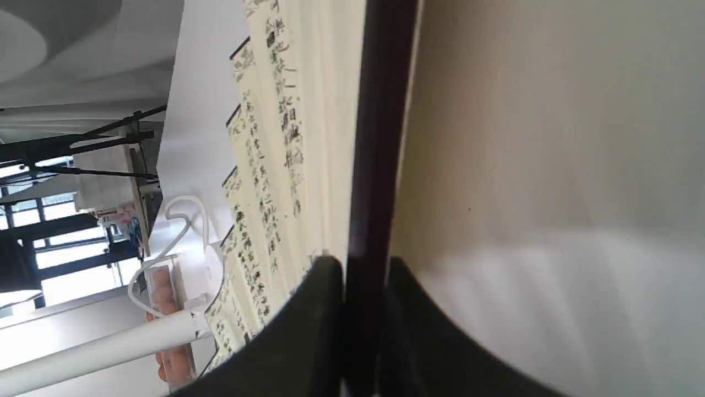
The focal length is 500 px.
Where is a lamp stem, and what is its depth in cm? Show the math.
Location: (98, 347)
Edges: (96, 339), (105, 368)
Size in the image = √((105 - 96)² + (368 - 339)²) = 30 px
Real size ≈ 2.7 cm
Distance from the camera = focal length · real size / size in the image = 500 · 2.7 / 30 = 45.0 cm
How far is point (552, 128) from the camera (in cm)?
13.1
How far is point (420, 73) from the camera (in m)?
0.18
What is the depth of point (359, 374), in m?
0.10
